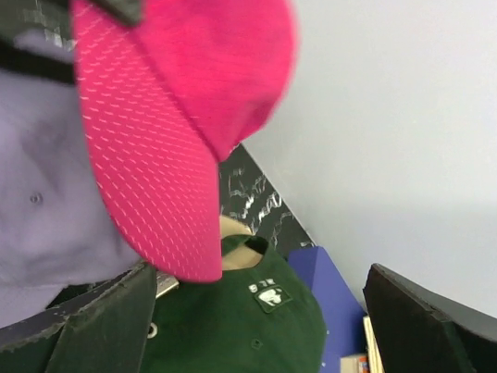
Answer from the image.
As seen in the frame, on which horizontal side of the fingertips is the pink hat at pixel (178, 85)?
left
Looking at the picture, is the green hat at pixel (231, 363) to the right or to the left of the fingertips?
left
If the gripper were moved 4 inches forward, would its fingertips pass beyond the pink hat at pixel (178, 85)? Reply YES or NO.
YES
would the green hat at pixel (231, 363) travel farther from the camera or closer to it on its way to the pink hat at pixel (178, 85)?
closer
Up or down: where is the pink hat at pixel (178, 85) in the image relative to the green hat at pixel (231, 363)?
up
